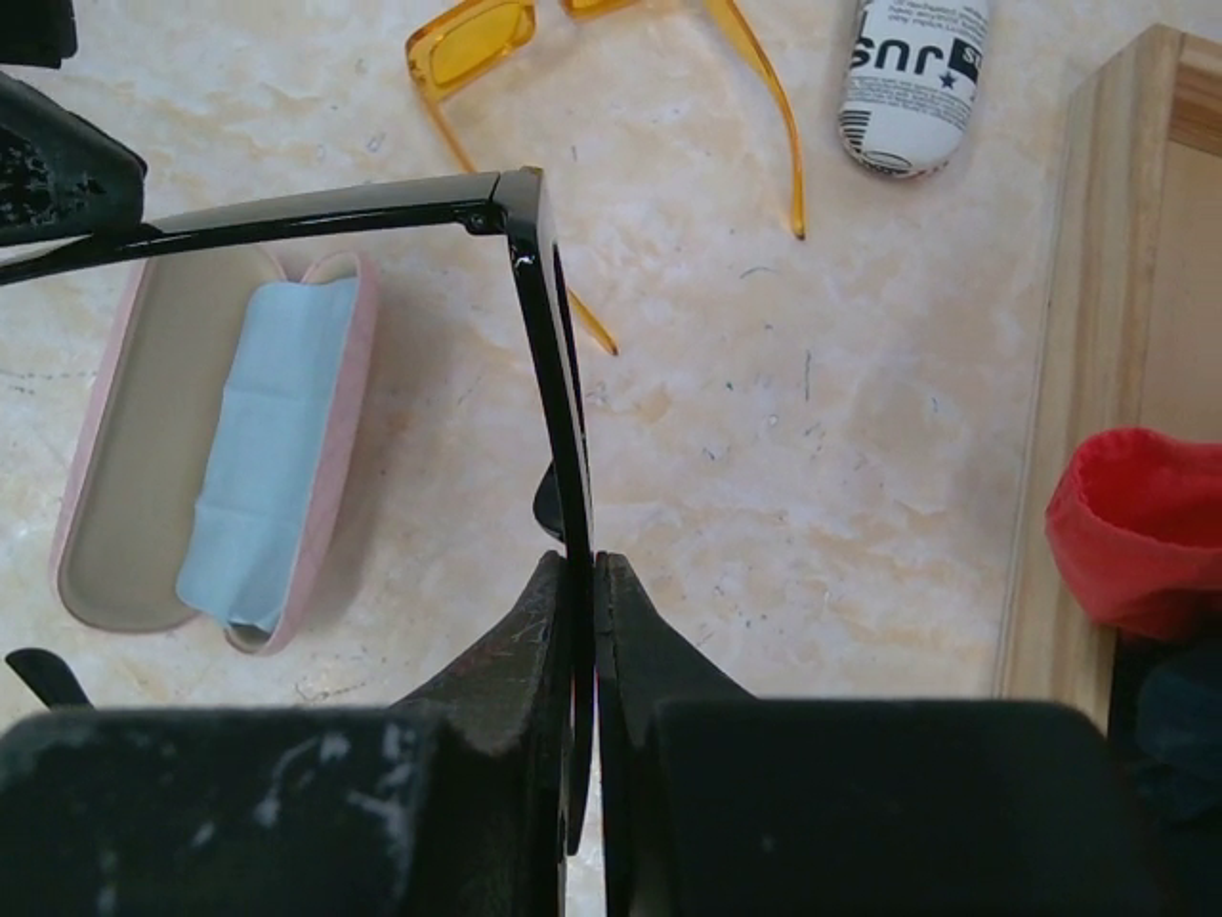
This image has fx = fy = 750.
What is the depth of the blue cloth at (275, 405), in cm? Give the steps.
True size ≈ 14.0 cm
Edge pixels: (224, 621), (304, 285)
Apparent size = √((304 − 224)² + (621 − 285)²) = 345 px
Distance from the camera = focal length × true size / apparent size = 750 × 14.0 / 345 = 30.4 cm
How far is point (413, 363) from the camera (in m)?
0.330
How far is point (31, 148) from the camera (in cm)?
9.8
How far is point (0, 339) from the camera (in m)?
0.307
